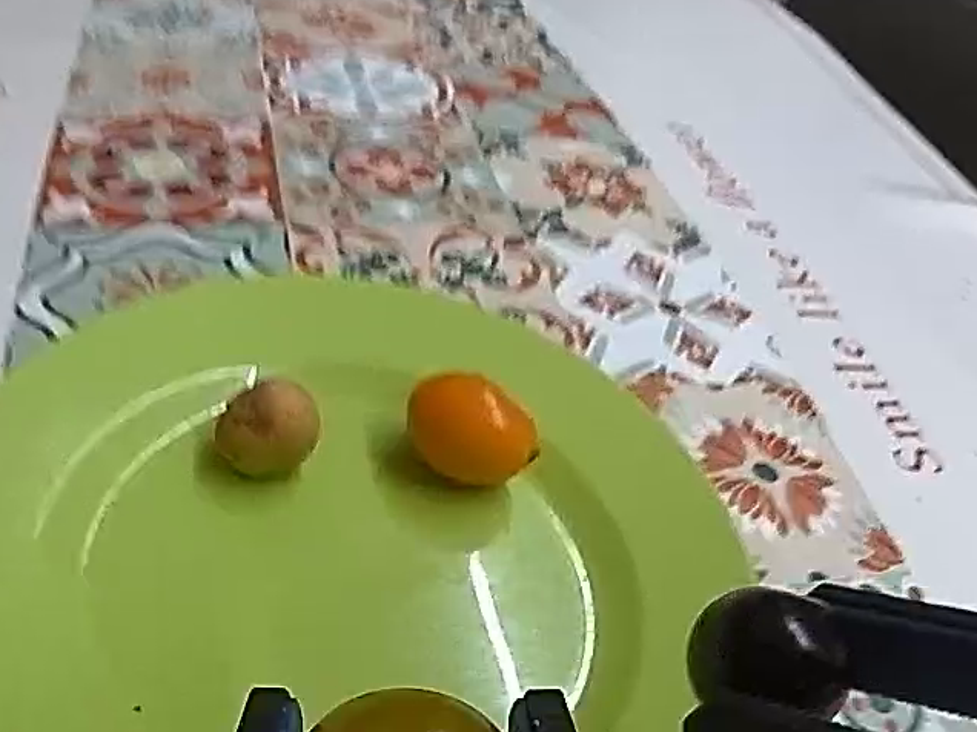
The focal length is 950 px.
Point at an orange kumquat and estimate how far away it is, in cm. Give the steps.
Location: (470, 428)
Endpoints: (418, 381), (514, 476)
Size in the image = sqrt((514 - 418)^2 + (476 - 381)^2) = 135 px
Physical size ≈ 3.7 cm
Distance from the camera = focal length * physical size / size in the image = 950 * 3.7 / 135 = 26.0 cm
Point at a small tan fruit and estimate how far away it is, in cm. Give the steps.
Location: (266, 428)
Endpoints: (236, 477), (298, 383)
Size in the image = sqrt((298 - 236)^2 + (477 - 383)^2) = 113 px
Physical size ≈ 3.1 cm
Distance from the camera = focal length * physical size / size in the image = 950 * 3.1 / 113 = 26.1 cm
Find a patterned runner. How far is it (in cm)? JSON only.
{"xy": [355, 111], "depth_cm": 43.9}
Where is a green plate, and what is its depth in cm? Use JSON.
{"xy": [109, 663], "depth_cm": 21.5}
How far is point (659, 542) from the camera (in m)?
0.258
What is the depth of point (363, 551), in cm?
25.3
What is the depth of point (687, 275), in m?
0.388
